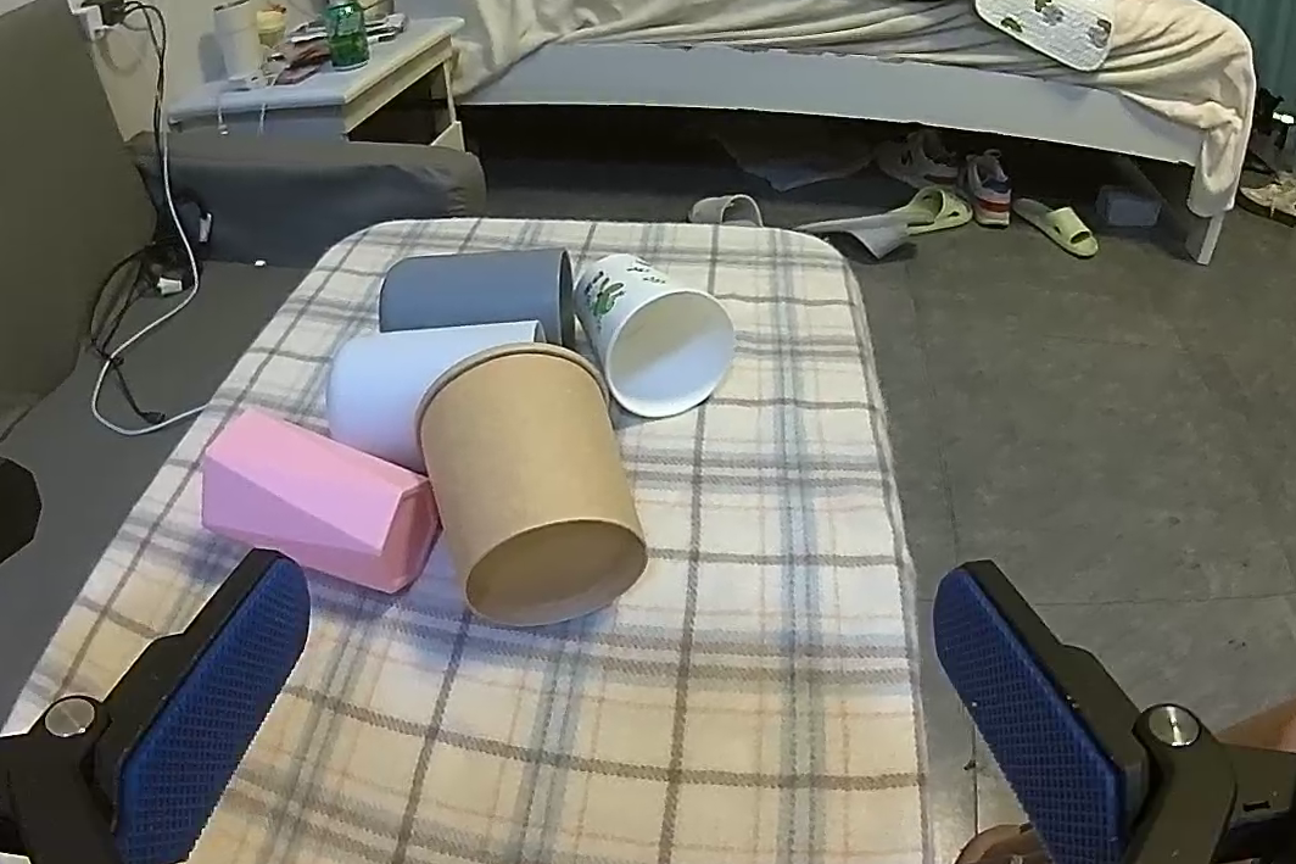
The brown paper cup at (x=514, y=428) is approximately 2.9 in in width.
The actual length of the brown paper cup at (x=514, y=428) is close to 4.5 in.
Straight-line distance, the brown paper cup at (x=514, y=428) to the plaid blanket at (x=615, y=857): 6.5 in.
